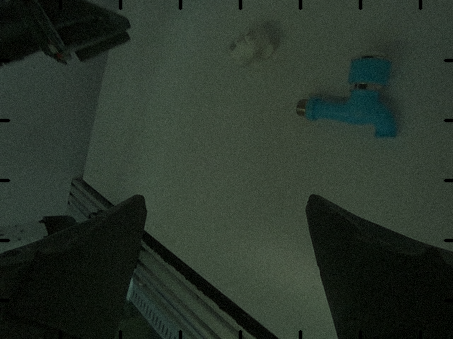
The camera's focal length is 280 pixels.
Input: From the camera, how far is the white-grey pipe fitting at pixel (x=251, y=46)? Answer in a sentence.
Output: I'd estimate 37.0 cm.
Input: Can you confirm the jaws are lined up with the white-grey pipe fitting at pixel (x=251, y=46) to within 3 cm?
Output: Nope
